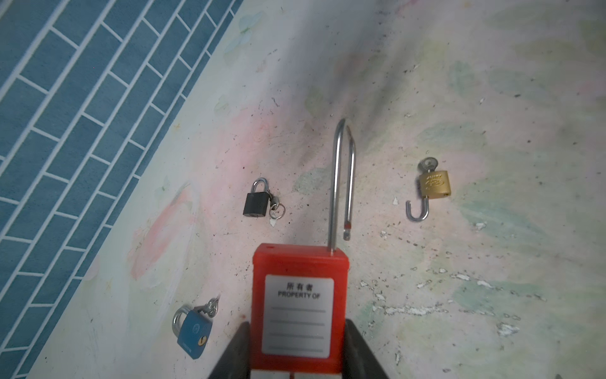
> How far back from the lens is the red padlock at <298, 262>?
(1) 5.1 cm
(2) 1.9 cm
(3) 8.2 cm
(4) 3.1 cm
3
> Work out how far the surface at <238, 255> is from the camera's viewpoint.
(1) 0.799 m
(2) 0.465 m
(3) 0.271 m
3
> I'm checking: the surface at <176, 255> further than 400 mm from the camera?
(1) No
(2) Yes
1
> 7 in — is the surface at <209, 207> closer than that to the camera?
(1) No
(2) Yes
1
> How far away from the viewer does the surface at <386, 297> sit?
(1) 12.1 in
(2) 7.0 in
2
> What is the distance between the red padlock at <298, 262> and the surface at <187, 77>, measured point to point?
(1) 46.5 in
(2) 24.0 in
2
